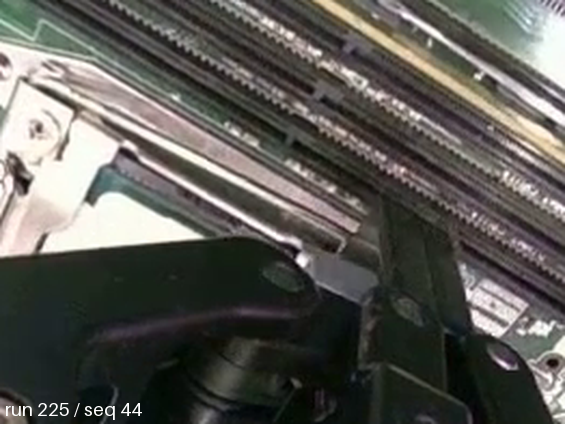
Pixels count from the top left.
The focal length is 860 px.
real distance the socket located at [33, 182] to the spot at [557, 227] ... 10.2 cm
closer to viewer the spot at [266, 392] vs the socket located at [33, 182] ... the spot at [266, 392]
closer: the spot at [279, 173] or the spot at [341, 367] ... the spot at [341, 367]
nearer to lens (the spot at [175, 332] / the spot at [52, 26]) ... the spot at [175, 332]
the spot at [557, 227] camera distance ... 16.2 cm
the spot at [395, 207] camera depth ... 15.9 cm
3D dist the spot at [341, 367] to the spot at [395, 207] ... 5.2 cm
